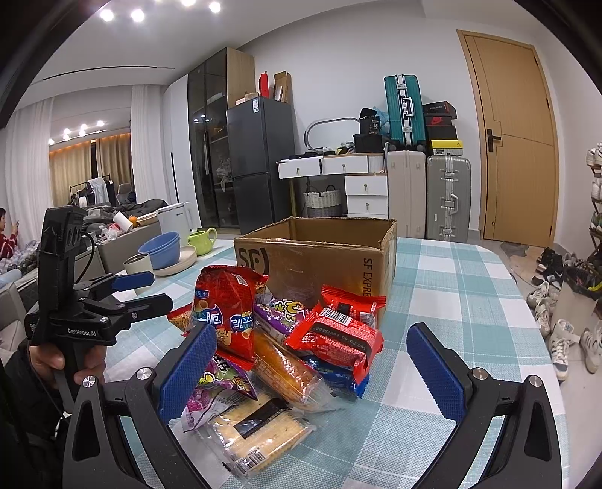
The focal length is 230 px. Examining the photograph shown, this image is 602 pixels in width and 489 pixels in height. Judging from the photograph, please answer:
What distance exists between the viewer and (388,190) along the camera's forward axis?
2.014 metres

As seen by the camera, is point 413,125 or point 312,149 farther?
point 312,149

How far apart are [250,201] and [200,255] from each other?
6.601ft

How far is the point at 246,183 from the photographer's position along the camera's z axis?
9.140ft

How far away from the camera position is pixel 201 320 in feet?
0.631

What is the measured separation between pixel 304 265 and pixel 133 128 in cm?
440.8

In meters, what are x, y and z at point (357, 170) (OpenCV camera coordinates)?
(0.439, -0.871, 2.082)

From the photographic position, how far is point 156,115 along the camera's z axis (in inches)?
112.30

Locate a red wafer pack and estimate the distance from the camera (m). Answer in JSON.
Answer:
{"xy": [334, 339], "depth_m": 0.204}

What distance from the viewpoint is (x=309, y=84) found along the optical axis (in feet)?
7.958

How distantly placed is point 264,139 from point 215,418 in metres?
2.778

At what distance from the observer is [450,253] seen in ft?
1.746

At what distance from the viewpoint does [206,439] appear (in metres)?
0.147

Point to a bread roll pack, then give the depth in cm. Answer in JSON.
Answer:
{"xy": [286, 368], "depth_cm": 18.9}

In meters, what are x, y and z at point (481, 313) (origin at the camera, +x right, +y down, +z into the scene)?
(0.273, 0.085, 0.292)

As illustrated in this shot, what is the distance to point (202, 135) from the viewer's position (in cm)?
303.0

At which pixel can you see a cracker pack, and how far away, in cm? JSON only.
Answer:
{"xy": [256, 432], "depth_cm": 15.3}

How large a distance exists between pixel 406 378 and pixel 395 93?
233.2 cm

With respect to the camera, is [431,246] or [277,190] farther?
[277,190]
